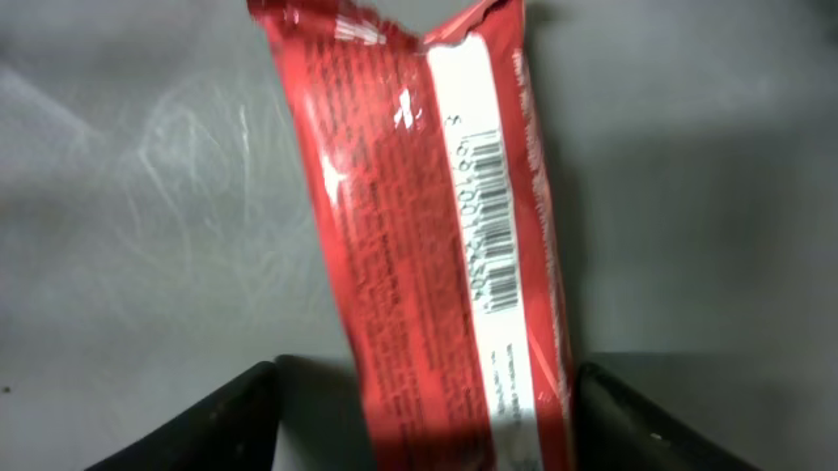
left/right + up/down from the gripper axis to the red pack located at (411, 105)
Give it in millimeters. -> 1 to the left / 60 up
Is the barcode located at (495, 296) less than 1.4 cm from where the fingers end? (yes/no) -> No.
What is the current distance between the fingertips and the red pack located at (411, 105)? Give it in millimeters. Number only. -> 60
